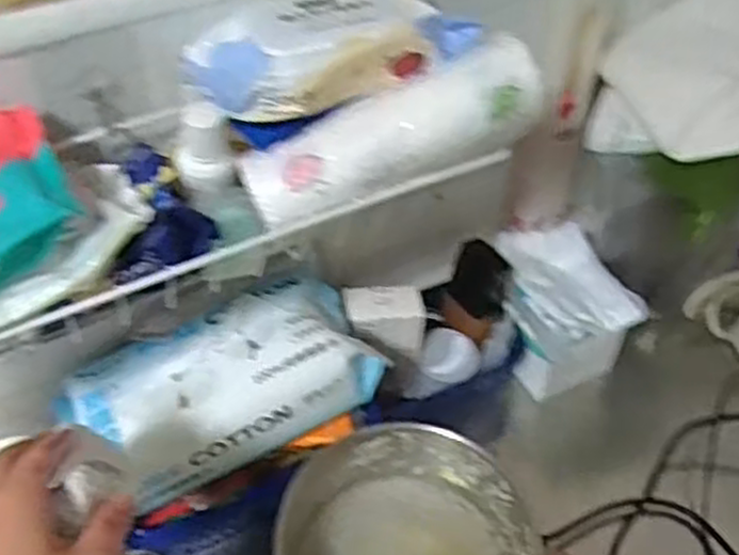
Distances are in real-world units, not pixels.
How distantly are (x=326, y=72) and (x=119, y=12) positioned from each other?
5.29 inches

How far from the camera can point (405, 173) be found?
0.471m

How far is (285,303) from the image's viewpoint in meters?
0.613

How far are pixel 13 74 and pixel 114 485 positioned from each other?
0.786 feet

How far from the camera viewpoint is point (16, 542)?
0.319 m

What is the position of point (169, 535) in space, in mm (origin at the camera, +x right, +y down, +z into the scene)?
(-147, 188, 594)

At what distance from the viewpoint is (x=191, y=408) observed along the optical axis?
56.5 cm

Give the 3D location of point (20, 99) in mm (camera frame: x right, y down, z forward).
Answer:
(-202, -103, 466)

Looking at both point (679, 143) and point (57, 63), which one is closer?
point (57, 63)

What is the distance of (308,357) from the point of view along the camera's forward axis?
0.572m

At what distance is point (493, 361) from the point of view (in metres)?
0.722

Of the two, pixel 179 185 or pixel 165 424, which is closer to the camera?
pixel 179 185

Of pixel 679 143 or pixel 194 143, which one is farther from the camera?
pixel 679 143

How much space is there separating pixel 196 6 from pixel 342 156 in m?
0.136

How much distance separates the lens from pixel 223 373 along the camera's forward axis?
574 millimetres

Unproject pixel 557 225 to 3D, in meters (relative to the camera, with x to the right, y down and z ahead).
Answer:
(0.182, -0.050, 0.797)

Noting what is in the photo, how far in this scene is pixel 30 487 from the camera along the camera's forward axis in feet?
1.137

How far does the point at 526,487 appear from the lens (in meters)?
1.141

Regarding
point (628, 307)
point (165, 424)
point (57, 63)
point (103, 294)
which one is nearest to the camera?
point (103, 294)

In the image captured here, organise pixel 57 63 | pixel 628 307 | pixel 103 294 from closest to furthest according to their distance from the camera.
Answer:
pixel 103 294 → pixel 57 63 → pixel 628 307

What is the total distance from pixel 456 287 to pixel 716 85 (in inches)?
10.71

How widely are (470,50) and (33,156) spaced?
0.251 meters

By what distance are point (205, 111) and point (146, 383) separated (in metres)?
0.239
